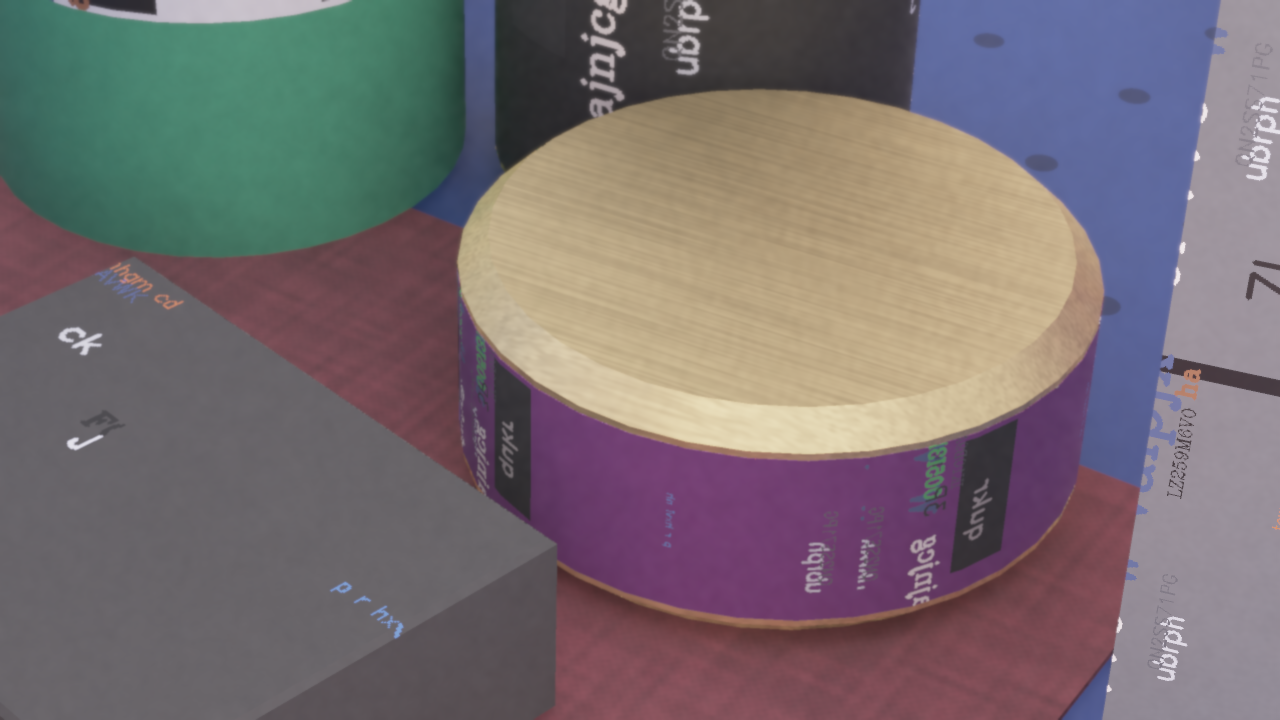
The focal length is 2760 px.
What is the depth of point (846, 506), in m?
0.335
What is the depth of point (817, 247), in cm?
35.9
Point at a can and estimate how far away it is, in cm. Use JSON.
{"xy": [776, 356], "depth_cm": 33.9}
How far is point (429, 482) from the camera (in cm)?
33.0
